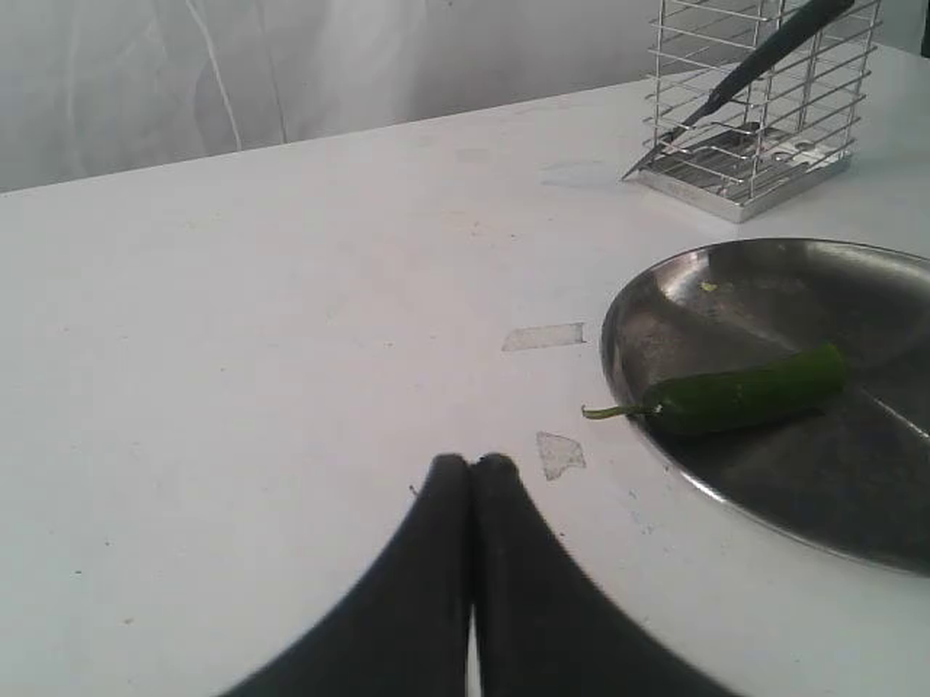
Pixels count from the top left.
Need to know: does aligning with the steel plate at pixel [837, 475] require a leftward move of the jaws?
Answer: Nope
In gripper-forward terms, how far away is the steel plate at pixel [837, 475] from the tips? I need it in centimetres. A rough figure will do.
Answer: 18 centimetres
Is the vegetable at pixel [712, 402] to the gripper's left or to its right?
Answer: Right
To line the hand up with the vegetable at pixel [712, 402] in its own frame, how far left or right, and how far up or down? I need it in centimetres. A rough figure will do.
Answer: 11 centimetres right, 8 centimetres down
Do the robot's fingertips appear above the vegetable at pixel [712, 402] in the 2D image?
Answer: Nope
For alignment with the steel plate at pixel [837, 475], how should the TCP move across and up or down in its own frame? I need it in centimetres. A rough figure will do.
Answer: 17 centimetres right, 11 centimetres down
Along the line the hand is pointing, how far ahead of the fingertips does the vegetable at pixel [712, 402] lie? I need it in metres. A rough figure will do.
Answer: 0.20 metres
